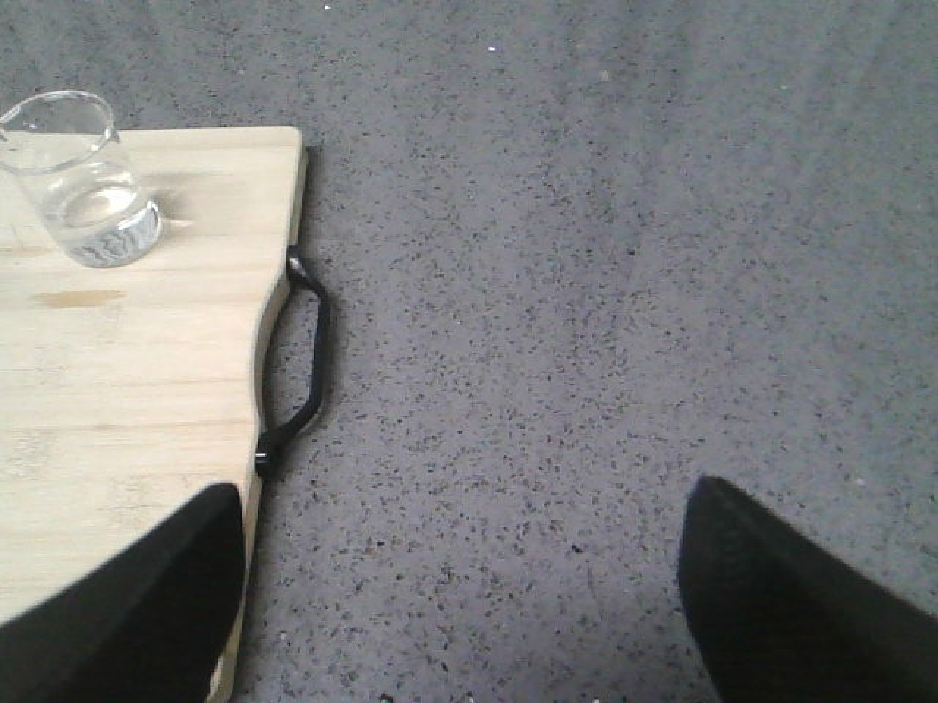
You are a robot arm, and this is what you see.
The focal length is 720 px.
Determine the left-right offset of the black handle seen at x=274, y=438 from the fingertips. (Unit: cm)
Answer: 7.6 cm to the left
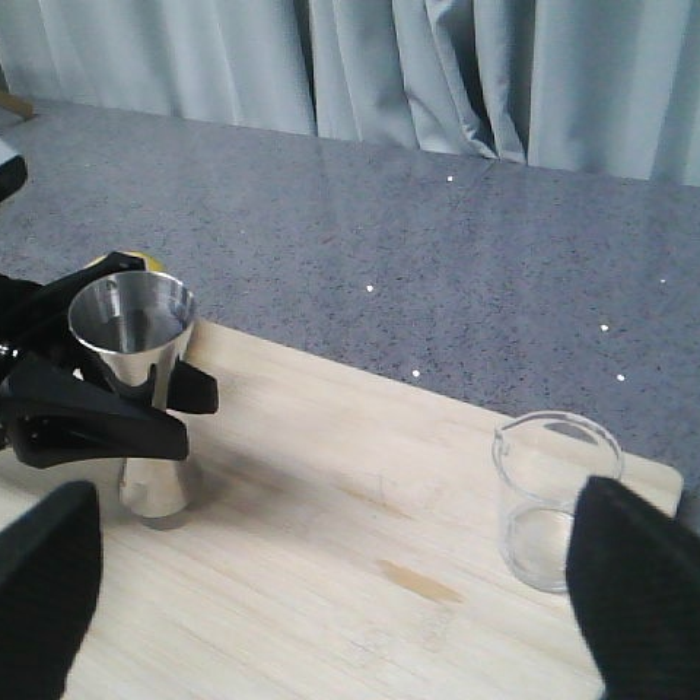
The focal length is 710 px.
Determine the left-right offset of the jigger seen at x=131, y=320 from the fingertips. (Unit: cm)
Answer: 8.4 cm to the left
